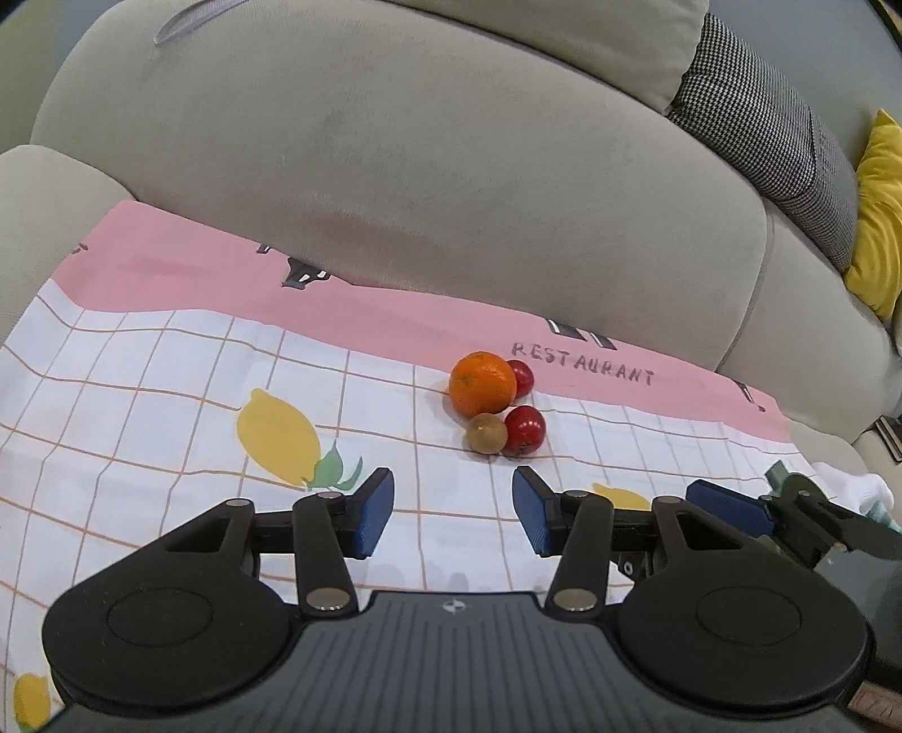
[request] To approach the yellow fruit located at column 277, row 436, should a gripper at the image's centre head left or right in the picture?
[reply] left
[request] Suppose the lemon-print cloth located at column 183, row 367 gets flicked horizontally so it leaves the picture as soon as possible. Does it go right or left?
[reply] left
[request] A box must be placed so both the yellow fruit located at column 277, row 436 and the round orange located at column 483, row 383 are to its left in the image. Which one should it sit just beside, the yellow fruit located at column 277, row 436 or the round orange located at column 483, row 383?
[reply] the round orange
